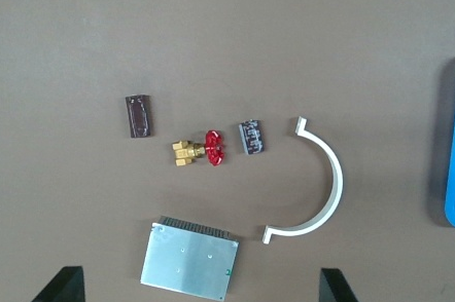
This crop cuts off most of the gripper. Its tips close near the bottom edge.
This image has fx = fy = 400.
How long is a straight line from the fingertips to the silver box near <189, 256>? 17.4 inches
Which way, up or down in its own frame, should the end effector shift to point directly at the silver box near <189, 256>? down
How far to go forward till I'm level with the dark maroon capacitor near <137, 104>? 16.6 inches
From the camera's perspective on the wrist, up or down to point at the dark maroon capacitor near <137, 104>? up
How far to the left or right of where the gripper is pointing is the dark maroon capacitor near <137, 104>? left: 4.7 inches
